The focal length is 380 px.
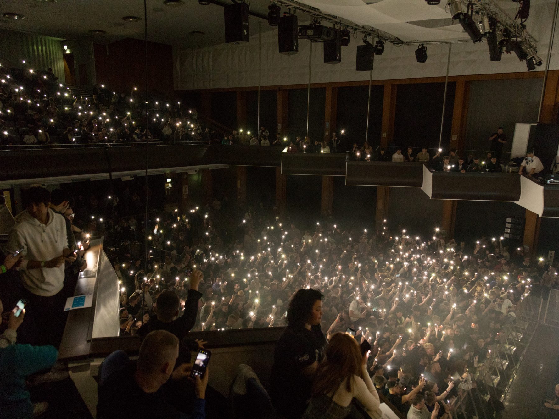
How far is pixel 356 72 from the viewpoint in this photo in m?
11.9

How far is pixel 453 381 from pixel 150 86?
566 inches

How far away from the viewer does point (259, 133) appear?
40.2 feet

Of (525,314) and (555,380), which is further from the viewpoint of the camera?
(525,314)

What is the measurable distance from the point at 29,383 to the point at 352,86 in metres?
11.9

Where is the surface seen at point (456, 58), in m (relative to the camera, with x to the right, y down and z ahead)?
(4.73, -4.04, 10.15)

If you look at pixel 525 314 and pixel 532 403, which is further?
pixel 525 314

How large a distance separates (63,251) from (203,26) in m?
11.0

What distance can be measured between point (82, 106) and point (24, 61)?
5.73m

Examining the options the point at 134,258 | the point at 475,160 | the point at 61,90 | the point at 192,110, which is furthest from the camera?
the point at 192,110

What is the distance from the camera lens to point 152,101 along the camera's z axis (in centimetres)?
1302

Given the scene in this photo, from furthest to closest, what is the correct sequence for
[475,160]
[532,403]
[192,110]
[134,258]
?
[192,110]
[475,160]
[134,258]
[532,403]

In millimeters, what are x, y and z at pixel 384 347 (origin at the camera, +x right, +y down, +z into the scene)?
(1315, 1729, 4772)

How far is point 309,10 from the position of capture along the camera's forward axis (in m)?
6.67

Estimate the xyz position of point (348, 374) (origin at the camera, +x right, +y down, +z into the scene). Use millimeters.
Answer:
(334, 798, 1842)

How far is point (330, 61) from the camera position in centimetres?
777

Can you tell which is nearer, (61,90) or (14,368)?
(14,368)

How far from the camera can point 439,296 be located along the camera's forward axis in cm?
655

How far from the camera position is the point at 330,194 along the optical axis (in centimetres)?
1306

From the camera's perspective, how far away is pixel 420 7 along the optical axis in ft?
17.8

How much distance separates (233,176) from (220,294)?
9.30 m

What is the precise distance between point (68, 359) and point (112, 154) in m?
7.01

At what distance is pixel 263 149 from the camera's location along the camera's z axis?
34.4 ft
